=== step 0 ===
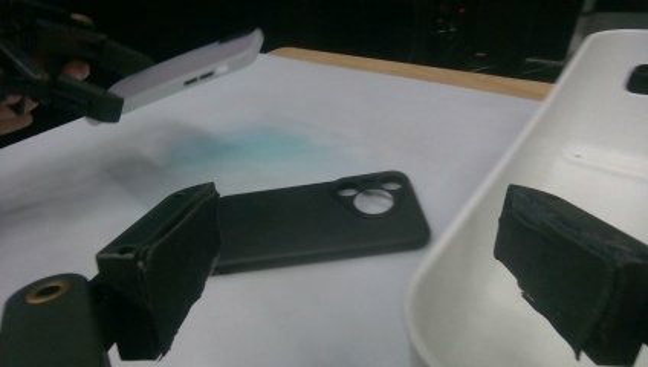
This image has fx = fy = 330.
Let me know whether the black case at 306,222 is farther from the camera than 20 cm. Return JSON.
{"value": true}
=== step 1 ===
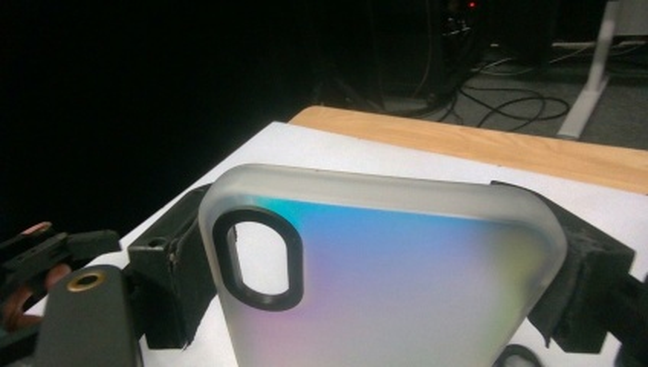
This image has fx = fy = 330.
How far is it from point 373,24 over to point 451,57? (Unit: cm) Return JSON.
{"value_cm": 45.8}
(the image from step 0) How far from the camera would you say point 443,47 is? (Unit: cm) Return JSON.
{"value_cm": 172.4}
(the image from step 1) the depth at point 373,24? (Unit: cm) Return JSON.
{"value_cm": 144.6}
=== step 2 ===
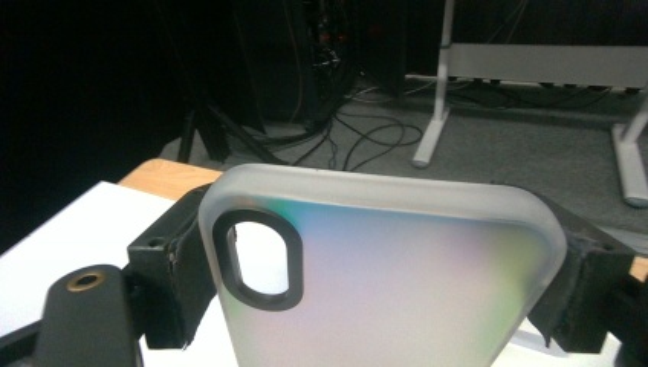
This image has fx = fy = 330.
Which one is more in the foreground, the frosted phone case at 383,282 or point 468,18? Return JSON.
{"value": "frosted phone case at 383,282"}
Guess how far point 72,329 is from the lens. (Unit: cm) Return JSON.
{"value_cm": 5.2}
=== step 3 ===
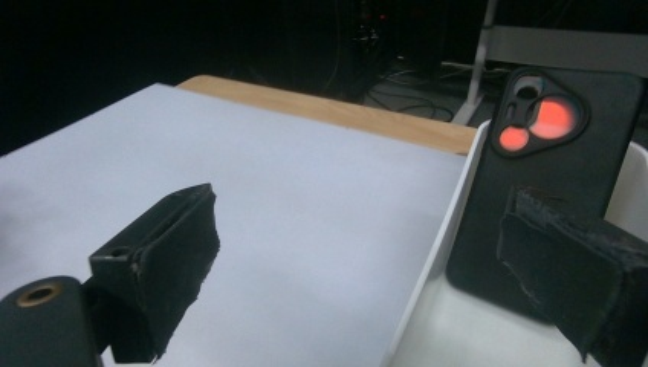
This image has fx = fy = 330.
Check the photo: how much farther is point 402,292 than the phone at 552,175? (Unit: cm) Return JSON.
{"value_cm": 3.6}
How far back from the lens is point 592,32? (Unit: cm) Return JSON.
{"value_cm": 125.0}
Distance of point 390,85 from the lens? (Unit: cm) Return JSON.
{"value_cm": 191.8}
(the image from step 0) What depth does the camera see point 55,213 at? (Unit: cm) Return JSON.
{"value_cm": 31.2}
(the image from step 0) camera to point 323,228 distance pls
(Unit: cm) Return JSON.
{"value_cm": 23.5}
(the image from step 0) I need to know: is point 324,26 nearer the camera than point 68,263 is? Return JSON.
{"value": false}
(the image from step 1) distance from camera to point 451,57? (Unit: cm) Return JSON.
{"value_cm": 163.2}
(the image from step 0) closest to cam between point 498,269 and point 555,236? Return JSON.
{"value": "point 555,236"}
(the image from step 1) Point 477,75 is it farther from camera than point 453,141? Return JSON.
{"value": true}
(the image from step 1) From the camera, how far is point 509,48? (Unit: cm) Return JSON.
{"value_cm": 168.7}
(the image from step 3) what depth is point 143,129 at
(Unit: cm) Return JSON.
{"value_cm": 47.8}
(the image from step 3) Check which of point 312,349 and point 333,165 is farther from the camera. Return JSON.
{"value": "point 333,165"}
